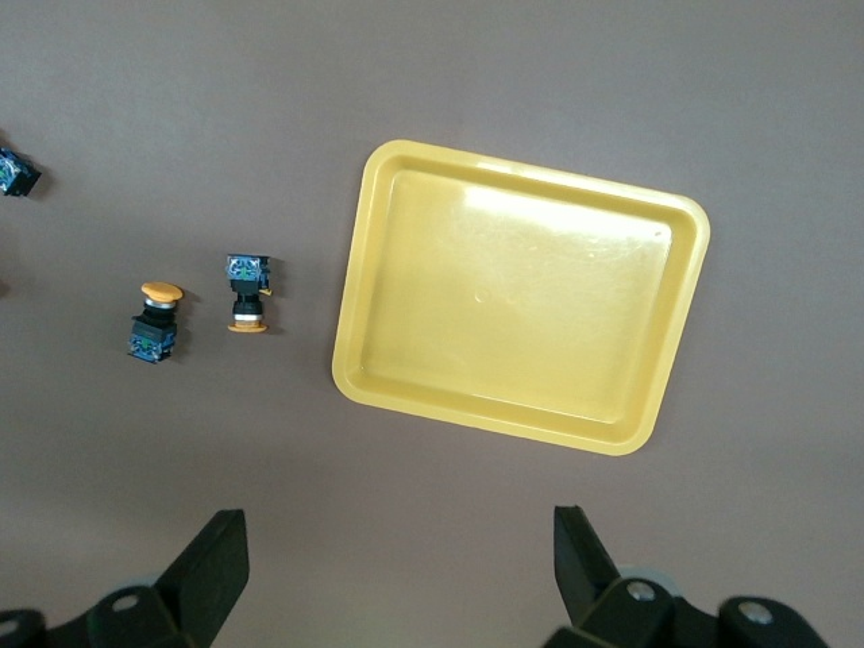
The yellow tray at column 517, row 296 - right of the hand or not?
Yep

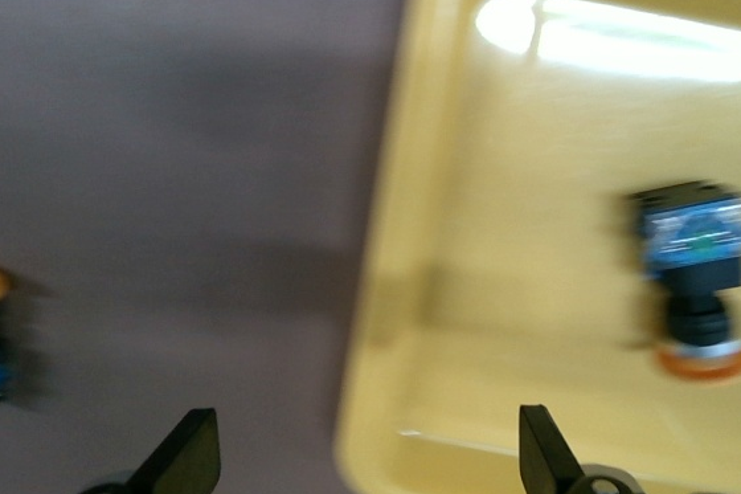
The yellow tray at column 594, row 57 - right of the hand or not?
Yep

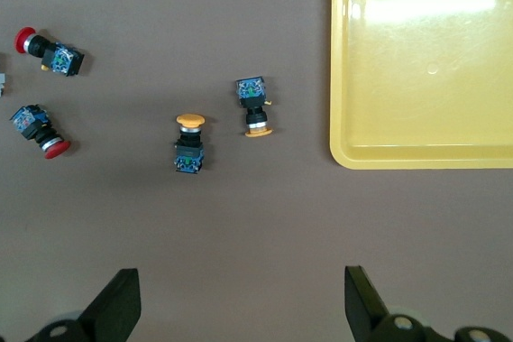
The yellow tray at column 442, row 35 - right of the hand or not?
Yep

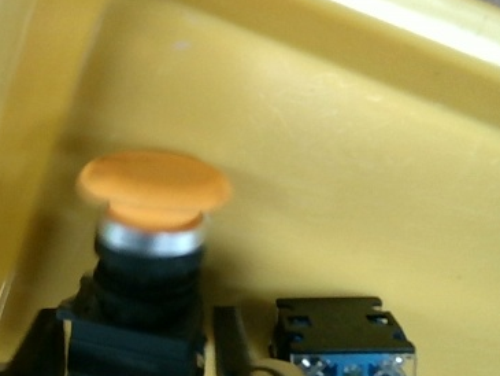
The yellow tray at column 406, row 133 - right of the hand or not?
Yep

